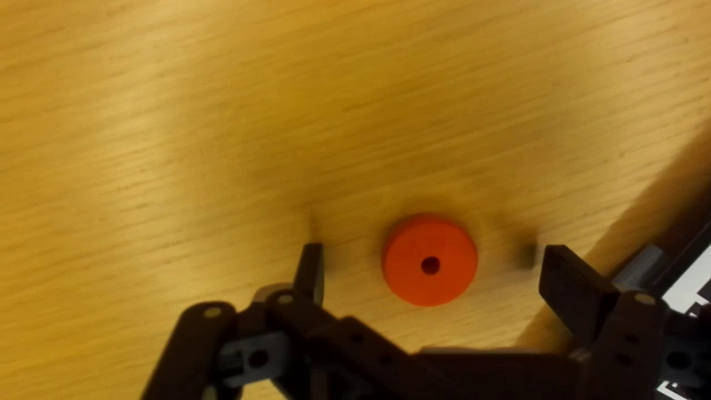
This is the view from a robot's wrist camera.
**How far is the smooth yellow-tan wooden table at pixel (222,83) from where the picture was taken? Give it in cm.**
14 centimeters

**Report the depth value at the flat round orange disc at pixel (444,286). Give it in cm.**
16 centimeters

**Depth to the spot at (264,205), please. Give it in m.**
0.16 meters

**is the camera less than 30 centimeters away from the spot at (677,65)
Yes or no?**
yes

